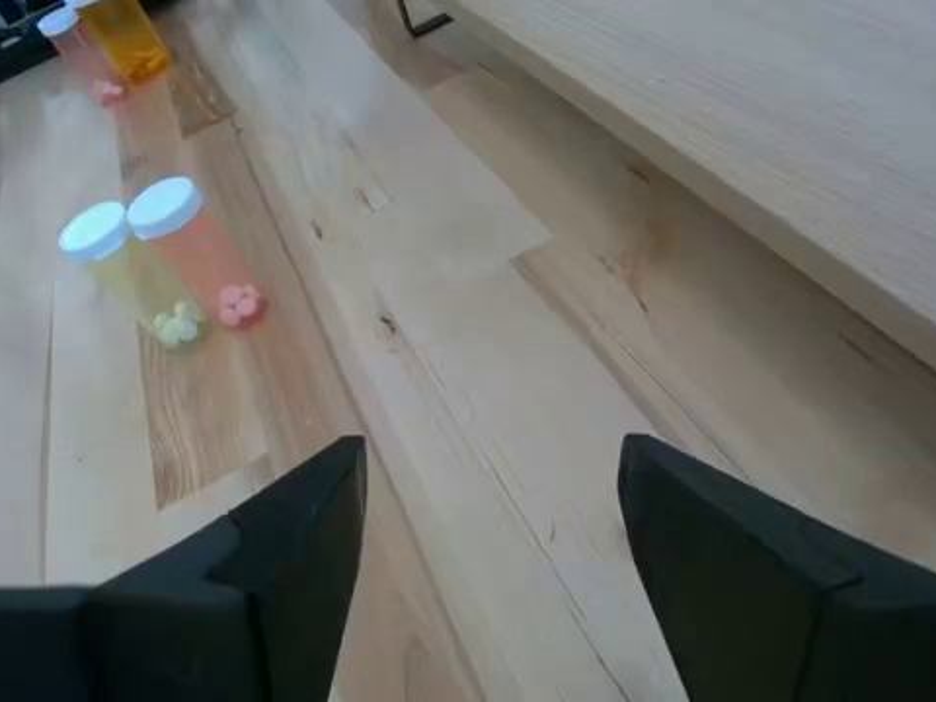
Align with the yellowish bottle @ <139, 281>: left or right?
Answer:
left
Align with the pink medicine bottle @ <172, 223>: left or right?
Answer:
left
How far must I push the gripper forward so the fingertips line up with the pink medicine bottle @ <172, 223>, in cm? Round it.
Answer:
13
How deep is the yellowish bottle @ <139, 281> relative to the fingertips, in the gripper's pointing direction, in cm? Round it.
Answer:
15
